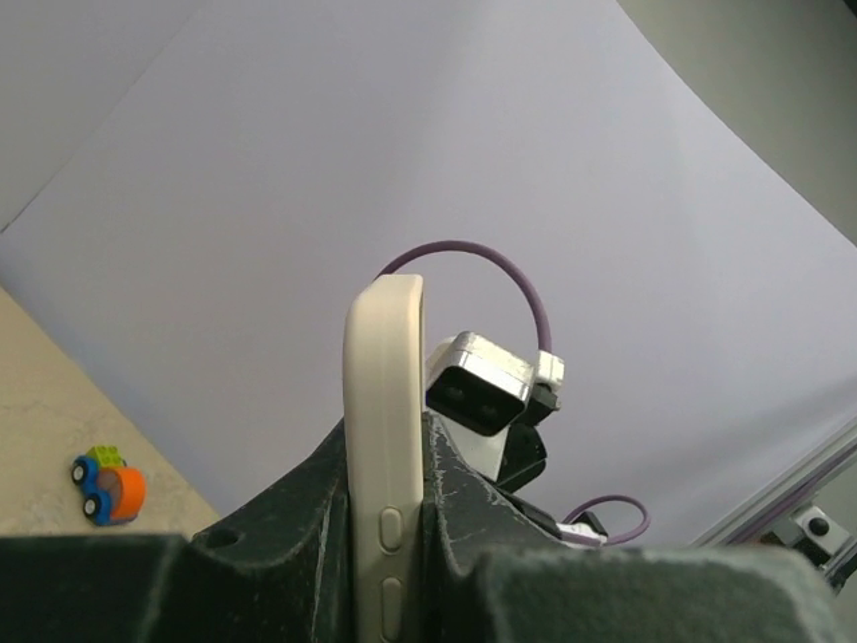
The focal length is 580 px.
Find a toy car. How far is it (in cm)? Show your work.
Location: (107, 481)
Edge pixels: (96, 446), (124, 523)
Apparent span = sqrt((124 - 96)**2 + (523 - 446)**2) = 82 px
Real span ~ 10.1 cm
Distance from the camera = focal length * real span / apparent span = 580 * 10.1 / 82 = 71.4 cm
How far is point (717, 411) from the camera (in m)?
0.797
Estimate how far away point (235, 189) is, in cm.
82.7
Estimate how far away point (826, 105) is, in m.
1.992
